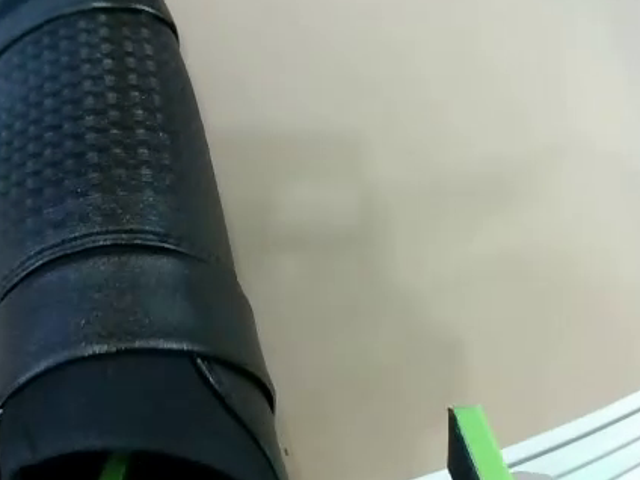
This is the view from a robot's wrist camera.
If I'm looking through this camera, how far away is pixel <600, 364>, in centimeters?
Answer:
23 cm.
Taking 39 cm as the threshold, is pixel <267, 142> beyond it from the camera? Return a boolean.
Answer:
false
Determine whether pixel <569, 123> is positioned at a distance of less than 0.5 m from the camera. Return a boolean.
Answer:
true
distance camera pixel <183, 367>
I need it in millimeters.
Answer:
98 mm, roughly.
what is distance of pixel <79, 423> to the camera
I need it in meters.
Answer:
About 0.09 m from the camera.
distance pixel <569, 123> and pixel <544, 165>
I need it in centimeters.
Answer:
Straight line: 2 cm.
